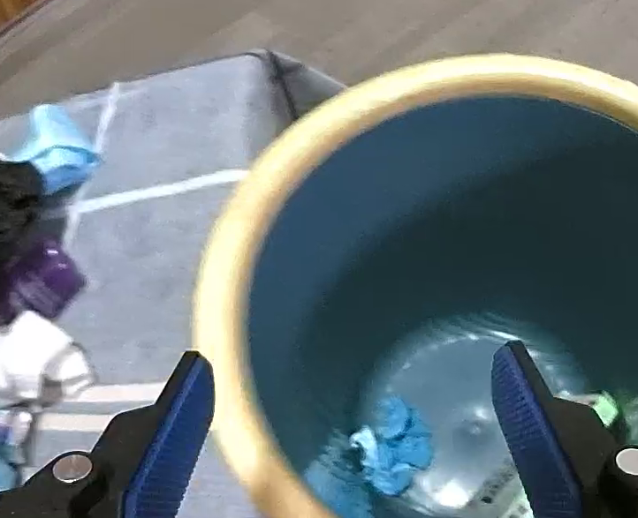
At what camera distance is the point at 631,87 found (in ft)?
0.760

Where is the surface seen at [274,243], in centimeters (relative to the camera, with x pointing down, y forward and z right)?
(-0.7, 25.0, -2.0)

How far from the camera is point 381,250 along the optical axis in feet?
1.135

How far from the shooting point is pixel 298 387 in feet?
0.933

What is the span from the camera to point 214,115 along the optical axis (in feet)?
1.053

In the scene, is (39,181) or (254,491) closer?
(254,491)

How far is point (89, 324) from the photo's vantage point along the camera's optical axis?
263 mm

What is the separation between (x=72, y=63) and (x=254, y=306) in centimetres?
77.4

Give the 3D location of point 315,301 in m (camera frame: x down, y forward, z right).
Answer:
(0.024, 0.312, -0.002)

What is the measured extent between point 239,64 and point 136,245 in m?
0.144

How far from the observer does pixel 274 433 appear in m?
0.198

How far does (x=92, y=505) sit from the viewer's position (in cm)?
7.3

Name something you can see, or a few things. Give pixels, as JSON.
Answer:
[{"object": "bin", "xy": [501, 328]}]

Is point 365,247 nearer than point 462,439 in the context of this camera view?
Yes

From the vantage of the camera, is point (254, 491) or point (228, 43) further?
point (228, 43)

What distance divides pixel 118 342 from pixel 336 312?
143mm

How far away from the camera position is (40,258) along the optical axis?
10.14 inches

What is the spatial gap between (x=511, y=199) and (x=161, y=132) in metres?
0.223
